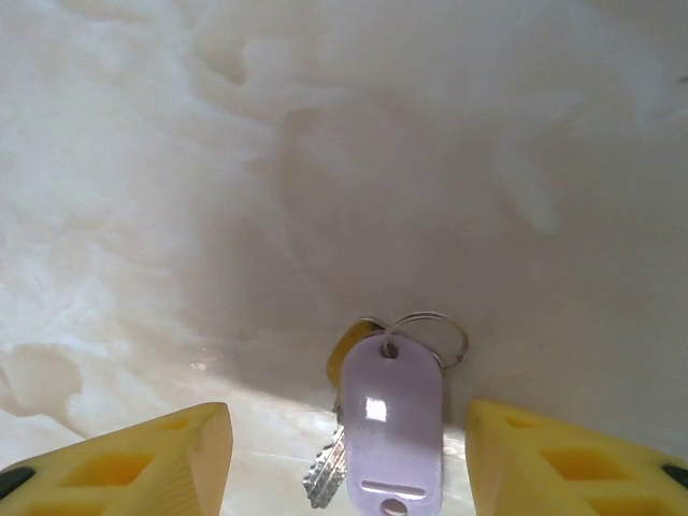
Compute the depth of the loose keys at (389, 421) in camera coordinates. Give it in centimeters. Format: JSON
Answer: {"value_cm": 9.2}
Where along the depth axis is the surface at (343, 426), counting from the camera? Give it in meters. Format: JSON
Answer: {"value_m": 0.102}
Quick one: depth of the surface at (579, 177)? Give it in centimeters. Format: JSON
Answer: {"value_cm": 7.9}
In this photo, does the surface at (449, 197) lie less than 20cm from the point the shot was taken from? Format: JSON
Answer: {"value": true}
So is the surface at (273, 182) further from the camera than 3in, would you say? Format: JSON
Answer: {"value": true}
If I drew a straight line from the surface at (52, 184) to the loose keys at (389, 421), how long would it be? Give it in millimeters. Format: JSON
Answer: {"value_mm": 104}
